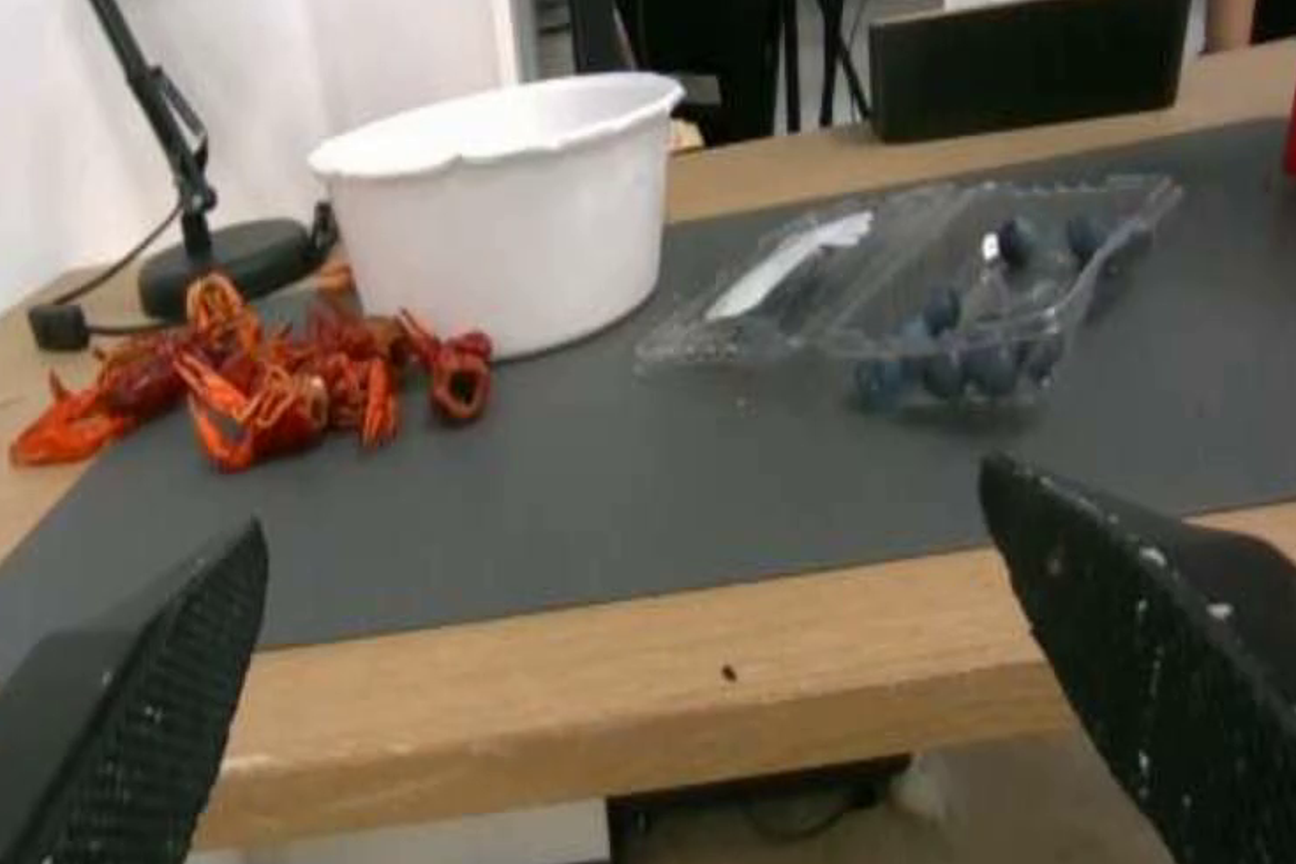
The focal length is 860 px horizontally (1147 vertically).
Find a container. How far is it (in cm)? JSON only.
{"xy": [503, 214], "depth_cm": 44.1}
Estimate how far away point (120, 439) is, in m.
0.493
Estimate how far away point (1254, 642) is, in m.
0.076
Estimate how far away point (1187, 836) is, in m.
0.083
